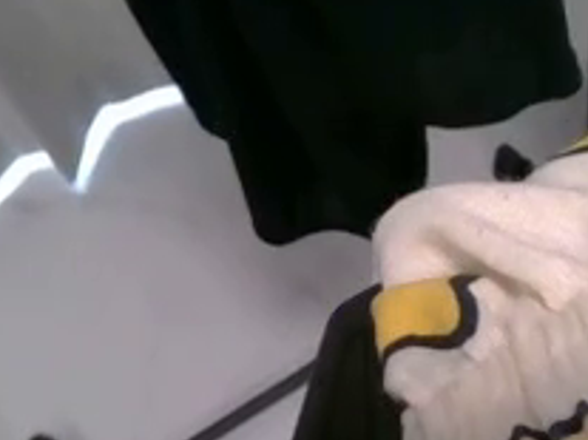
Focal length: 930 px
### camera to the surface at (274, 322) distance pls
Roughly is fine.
Its depth is about 1.20 meters.

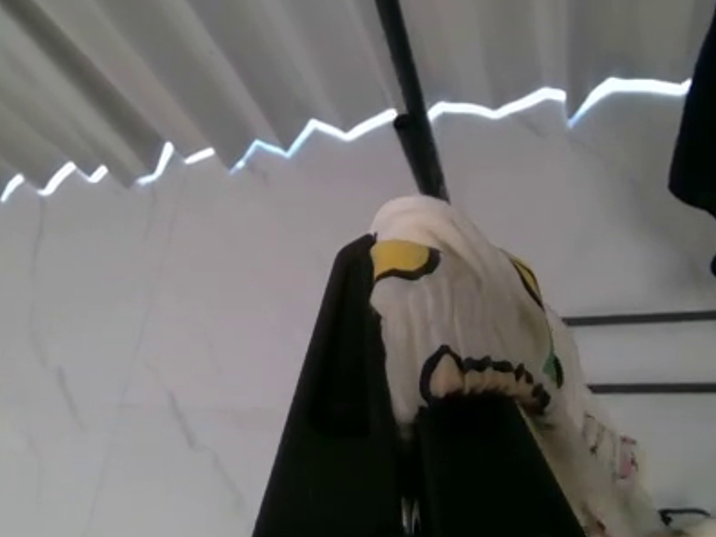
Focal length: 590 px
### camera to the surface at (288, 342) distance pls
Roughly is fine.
Its depth is about 1.38 meters.

